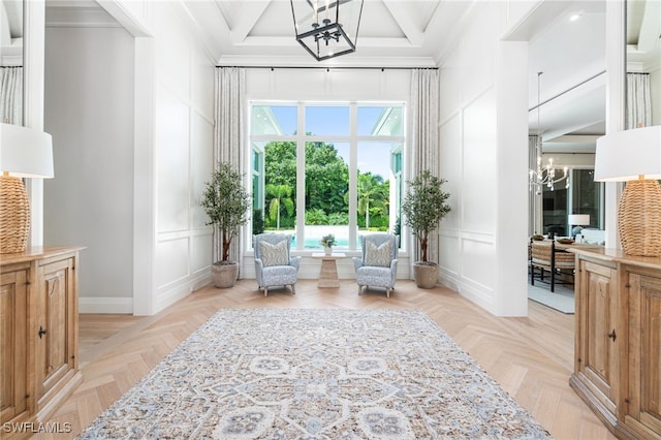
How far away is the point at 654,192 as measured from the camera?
200cm

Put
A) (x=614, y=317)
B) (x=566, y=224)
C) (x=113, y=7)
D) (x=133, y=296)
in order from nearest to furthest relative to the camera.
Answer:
(x=614, y=317), (x=113, y=7), (x=133, y=296), (x=566, y=224)

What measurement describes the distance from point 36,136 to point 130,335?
2125 millimetres

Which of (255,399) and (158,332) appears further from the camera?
(158,332)

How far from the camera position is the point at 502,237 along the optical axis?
155 inches

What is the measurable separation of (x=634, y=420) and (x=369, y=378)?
151 centimetres

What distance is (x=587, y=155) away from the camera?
10.3 meters

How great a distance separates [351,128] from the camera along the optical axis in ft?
21.1

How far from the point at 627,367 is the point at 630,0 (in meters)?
2.57

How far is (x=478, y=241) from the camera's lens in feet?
14.7

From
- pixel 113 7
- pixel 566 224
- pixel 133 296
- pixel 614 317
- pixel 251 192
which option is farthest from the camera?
pixel 566 224

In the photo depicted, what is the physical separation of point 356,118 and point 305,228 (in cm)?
246

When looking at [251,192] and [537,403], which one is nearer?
[537,403]

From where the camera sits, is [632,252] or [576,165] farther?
[576,165]

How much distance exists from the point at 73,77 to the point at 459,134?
540cm

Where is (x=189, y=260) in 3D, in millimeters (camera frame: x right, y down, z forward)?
(-2194, 635, 4957)

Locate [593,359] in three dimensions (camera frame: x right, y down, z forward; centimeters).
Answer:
(177, 94, 215)

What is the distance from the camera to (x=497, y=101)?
3.96 metres

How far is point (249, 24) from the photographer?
5.49m

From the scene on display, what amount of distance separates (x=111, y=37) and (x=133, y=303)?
10.8 feet

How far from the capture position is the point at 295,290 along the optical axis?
520 centimetres

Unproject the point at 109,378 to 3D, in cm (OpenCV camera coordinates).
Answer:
(-165, 119, 238)

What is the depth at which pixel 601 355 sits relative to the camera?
2.06m
